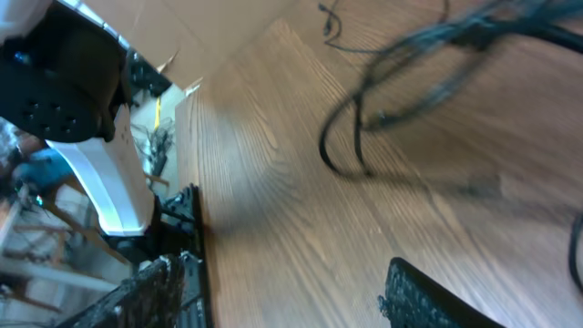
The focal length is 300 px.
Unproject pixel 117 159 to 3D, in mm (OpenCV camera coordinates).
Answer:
(-181, -3, 310)

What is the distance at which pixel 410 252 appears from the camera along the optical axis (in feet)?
1.118

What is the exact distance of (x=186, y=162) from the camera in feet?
2.371

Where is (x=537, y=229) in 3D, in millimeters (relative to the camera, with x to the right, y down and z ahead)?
(245, 66, 288)

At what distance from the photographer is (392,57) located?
1.698ft

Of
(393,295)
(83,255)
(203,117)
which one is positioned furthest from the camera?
(83,255)

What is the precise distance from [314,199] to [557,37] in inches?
15.01

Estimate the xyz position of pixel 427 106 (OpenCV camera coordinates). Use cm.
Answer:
(20.2, -8.2, 42.8)

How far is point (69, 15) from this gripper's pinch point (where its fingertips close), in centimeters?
27.7

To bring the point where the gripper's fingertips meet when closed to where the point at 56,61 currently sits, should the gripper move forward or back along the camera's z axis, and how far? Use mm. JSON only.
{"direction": "forward", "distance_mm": 120}

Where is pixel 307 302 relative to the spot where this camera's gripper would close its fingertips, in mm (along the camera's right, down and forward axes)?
(24, 145, 282)

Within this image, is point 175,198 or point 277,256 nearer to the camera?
point 277,256

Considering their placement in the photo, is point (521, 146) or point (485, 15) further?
point (485, 15)

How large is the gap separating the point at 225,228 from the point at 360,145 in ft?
0.904

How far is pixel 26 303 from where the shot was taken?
194.6 cm

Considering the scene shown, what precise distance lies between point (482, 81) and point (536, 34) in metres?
0.091

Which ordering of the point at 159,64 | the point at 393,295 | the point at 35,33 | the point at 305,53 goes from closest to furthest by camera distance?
the point at 393,295 → the point at 35,33 → the point at 305,53 → the point at 159,64

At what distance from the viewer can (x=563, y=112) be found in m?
0.327

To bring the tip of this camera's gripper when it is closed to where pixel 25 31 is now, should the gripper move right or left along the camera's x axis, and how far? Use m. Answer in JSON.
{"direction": "left", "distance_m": 0.175}

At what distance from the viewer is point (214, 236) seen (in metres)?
0.535

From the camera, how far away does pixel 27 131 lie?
236mm

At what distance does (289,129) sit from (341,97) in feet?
0.376

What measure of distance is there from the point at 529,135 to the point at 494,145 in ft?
0.116

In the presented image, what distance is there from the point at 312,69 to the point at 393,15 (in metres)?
0.187

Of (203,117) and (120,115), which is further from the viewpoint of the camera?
(203,117)

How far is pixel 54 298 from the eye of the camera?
6.898ft

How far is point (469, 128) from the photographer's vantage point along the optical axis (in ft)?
1.236
